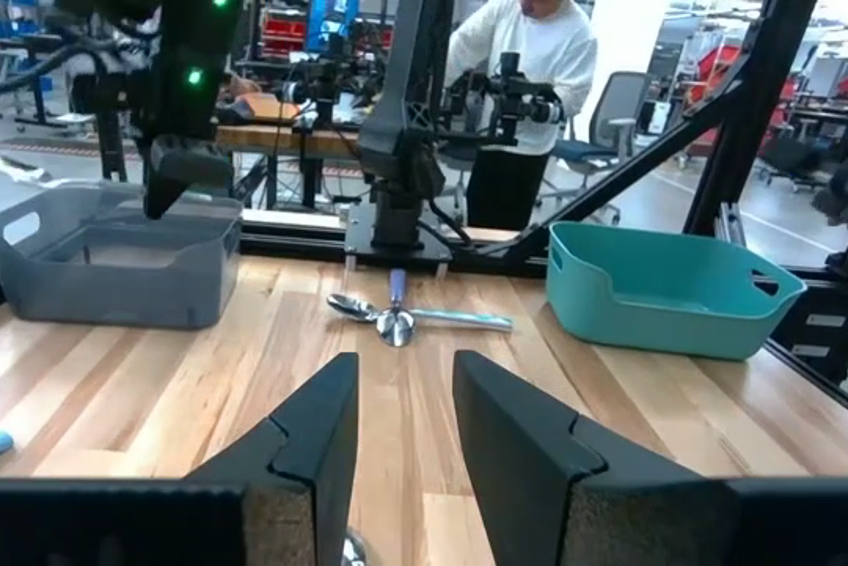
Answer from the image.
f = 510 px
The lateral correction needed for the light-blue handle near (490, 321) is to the right.
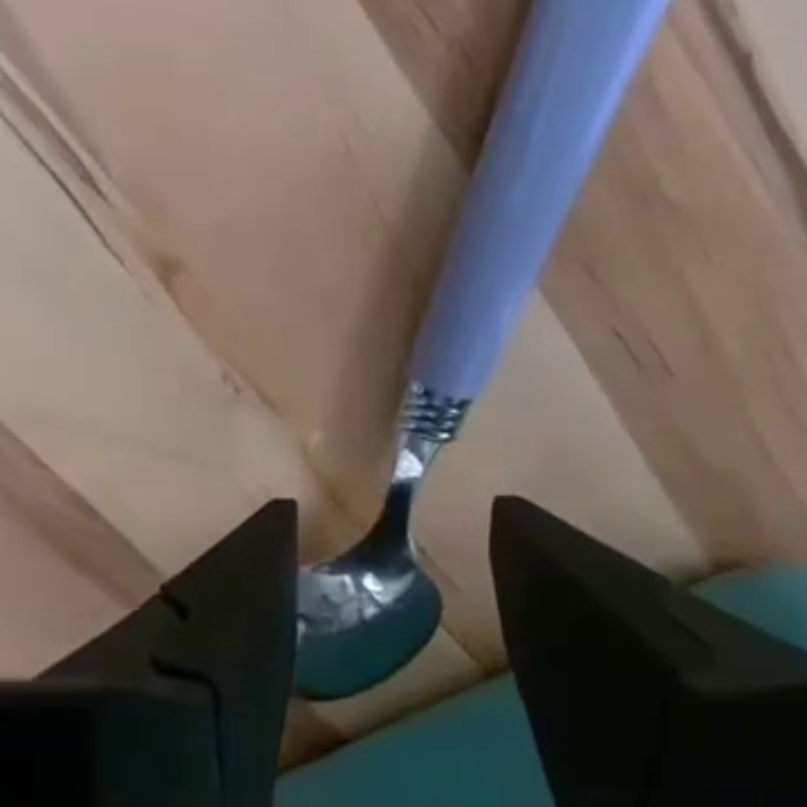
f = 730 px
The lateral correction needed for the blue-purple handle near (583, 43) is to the right.
